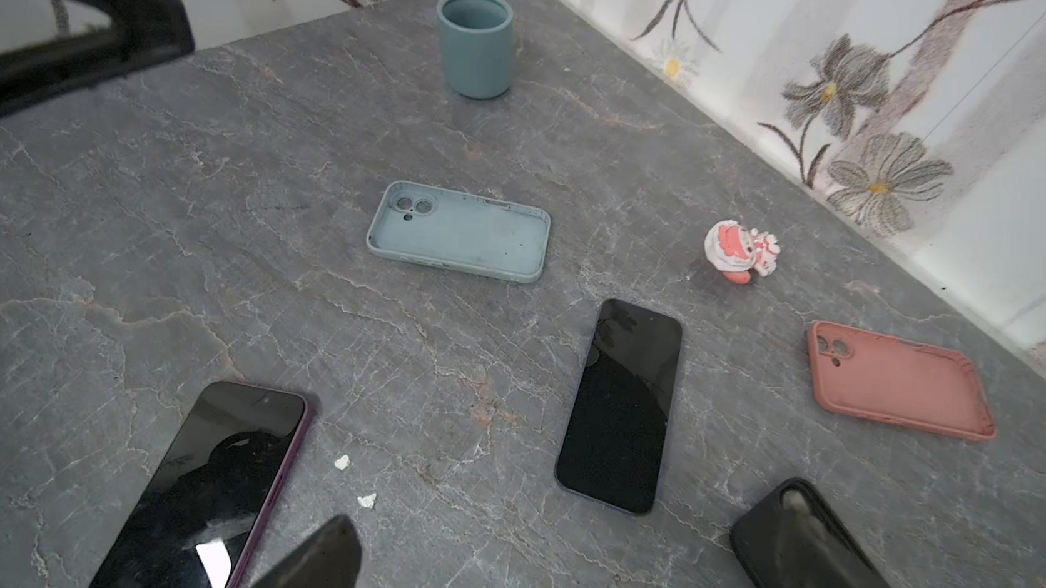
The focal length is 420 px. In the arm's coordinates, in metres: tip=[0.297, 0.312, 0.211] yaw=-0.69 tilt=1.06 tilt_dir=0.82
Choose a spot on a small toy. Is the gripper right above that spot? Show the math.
Small toy: at (739, 249)
Where the gripper would land: (524, 580)
Gap right in the image ≈ 0.175 m
Gap up in the image ≈ 0.226 m
Image right, in the arm's axes = (cos(yaw), sin(yaw)) = (cos(-0.69), sin(-0.69)) = (0.771, -0.637)
Image up, in the arm's axes = (-sin(yaw), cos(yaw)) = (0.637, 0.771)
Move = gap right × image right + gap up × image up = 0.175 × (0.771, -0.637) + 0.226 × (0.637, 0.771) = (0.279, 0.063) m
New position = tip + move = (0.297, 0.312) + (0.279, 0.063) = (0.576, 0.375) m
Length of the move = √(0.279² + 0.063²) = 0.286 m
Lined up (within 0.02 m)? 0.286 ≥ 0.02, so no
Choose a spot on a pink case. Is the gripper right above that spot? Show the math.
Pink case: at (889, 380)
Where the gripper would land: (524, 580)
Gap right in the image ≈ 0.304 m
Gap up in the image ≈ 0.134 m
Image right, in the arm's axes = (cos(yaw), sin(yaw)) = (cos(-0.69), sin(-0.69)) = (0.771, -0.637)
Image up, in the arm's axes = (-sin(yaw), cos(yaw)) = (0.637, 0.771)
Move = gap right × image right + gap up × image up = 0.304 × (0.771, -0.637) + 0.134 × (0.637, 0.771) = (0.320, -0.090) m
New position = tip + move = (0.297, 0.312) + (0.320, -0.090) = (0.617, 0.222) m
Length of the move = √(0.320² + (-0.090)²) = 0.332 m
Lined up (within 0.02 m)? 0.332 ≥ 0.02, so no
